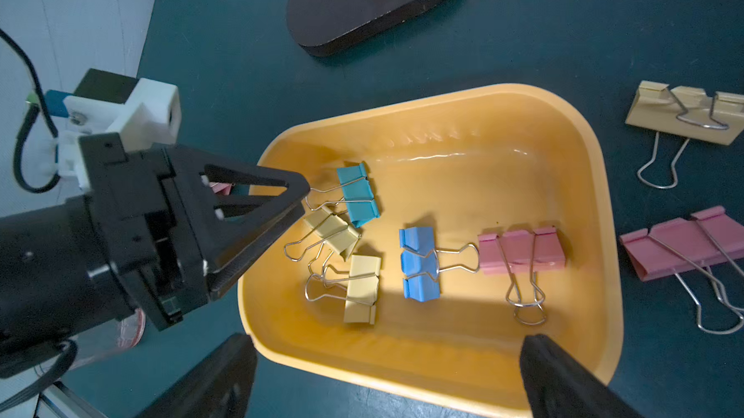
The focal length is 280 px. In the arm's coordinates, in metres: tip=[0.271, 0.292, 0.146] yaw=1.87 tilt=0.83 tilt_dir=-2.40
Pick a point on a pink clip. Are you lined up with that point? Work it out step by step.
Pink clip: at (654, 261)
Where the gripper would land if lowered straight down: (457, 310)
Offset right in the picture ≈ 0.118 m
Offset up in the picture ≈ 0.032 m
Picture right, in the arm's axes = (cos(yaw), sin(yaw)) = (cos(1.87), sin(1.87)) = (-0.295, 0.956)
Picture up, in the arm's axes = (-sin(yaw), cos(yaw)) = (-0.956, -0.295)
Move = offset right × picture right + offset up × picture up = 0.118 × (-0.295, 0.956) + 0.032 × (-0.956, -0.295) = (-0.065, 0.103) m
Target = tip + move = (0.271, 0.292) + (-0.065, 0.103) = (0.206, 0.395) m
Distance to move = √((-0.065)² + 0.103²) = 0.122 m
Lined up (within 0.02 m)? 0.122 ≥ 0.02, so no
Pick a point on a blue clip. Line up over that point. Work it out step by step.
Blue clip: at (358, 195)
Where the gripper would land if lowered straight down: (457, 310)
Offset right in the picture ≈ -0.081 m
Offset up in the picture ≈ 0.091 m
Picture right, in the arm's axes = (cos(yaw), sin(yaw)) = (cos(1.87), sin(1.87)) = (-0.295, 0.956)
Picture up, in the arm's axes = (-sin(yaw), cos(yaw)) = (-0.956, -0.295)
Move = offset right × picture right + offset up × picture up = -0.081 × (-0.295, 0.956) + 0.091 × (-0.956, -0.295) = (-0.063, -0.104) m
Target = tip + move = (0.271, 0.292) + (-0.063, -0.104) = (0.208, 0.188) m
Distance to move = √((-0.063)² + (-0.104)²) = 0.122 m
Already lined up (within 0.02 m)? 0.122 ≥ 0.02, so no
